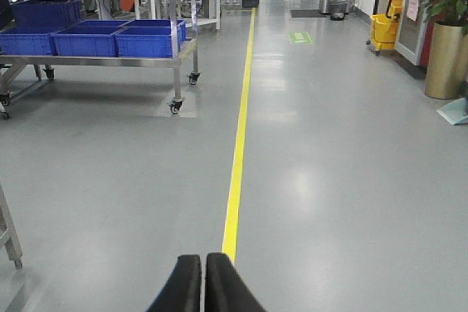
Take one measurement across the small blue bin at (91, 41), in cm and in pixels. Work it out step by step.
True span ~ 45.9 cm
Edge pixels: (54, 41), (114, 41)
Span in pixels = 114 - 54 = 60 px
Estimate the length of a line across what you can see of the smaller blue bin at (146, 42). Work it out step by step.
True span ~ 39.9 cm
Edge pixels: (117, 42), (171, 42)
Span in pixels = 171 - 117 = 54 px
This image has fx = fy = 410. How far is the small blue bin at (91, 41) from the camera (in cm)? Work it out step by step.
Distance from the camera = focal length * true span / span in pixels = 410 * 45.9 / 60 = 313.6 cm
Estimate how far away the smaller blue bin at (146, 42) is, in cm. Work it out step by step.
Distance from the camera = focal length * true span / span in pixels = 410 * 39.9 / 54 = 302.9 cm
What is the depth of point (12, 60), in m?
3.10
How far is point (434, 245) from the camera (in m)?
1.67
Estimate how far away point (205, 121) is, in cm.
287.1
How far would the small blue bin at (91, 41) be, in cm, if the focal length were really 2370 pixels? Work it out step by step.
Distance from the camera = focal length * true span / span in pixels = 2370 * 45.9 / 60 = 1813.0 cm
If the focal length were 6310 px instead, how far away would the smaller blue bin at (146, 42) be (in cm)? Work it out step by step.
Distance from the camera = focal length * true span / span in pixels = 6310 * 39.9 / 54 = 4662.4 cm
